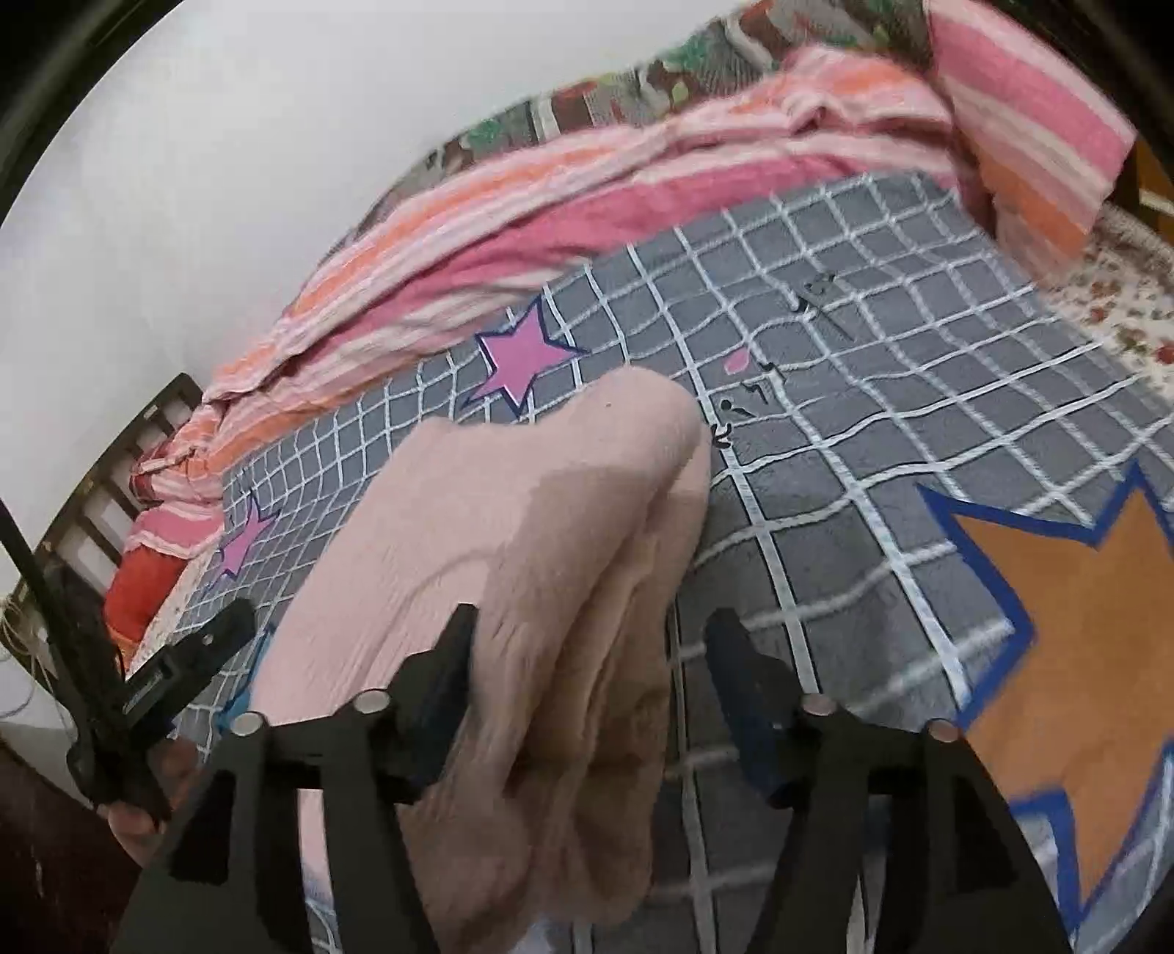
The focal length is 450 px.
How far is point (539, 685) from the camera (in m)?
0.099
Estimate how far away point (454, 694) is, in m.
0.087
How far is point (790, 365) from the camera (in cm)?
23.9
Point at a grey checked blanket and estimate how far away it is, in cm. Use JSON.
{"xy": [862, 352], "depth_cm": 22.6}
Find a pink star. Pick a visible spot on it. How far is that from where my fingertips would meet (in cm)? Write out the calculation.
Where the fingertips would meet: pixel (600, 625), depth ≈ 12.9 cm
Pink star: pixel (519, 352), depth ≈ 38.8 cm
Ahead = object depth - fingertip depth = 38.8 - 12.9 = 25.9 cm
Right of the fingertips ≈ -7.0 cm
Down from the fingertips ≈ -16.9 cm
Total distance = √(ahead² + right² + down²) = √(25.9² + (-7.0)² + (-16.9)²) = 31.7 cm
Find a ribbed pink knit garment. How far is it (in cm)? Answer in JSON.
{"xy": [569, 710], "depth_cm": 10.3}
